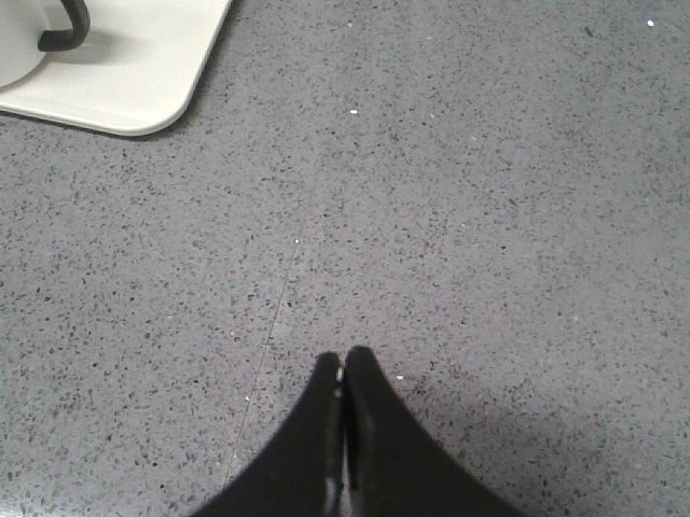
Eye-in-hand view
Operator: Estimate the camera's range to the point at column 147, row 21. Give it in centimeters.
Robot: Looking through the camera, the point at column 147, row 21 is about 37.8cm away.
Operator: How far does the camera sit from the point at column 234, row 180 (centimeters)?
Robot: From the lens, the point at column 234, row 180 is about 32.4cm away.
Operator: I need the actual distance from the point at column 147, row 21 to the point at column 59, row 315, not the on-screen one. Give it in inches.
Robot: The segment joining the point at column 147, row 21 and the point at column 59, row 315 has a length of 8.6in.
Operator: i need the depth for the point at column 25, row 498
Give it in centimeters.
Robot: The range from the camera to the point at column 25, row 498 is 24.1cm.
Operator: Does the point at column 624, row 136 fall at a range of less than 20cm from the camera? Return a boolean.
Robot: False
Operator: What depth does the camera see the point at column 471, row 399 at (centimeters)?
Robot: The point at column 471, row 399 is at a depth of 27.4cm.
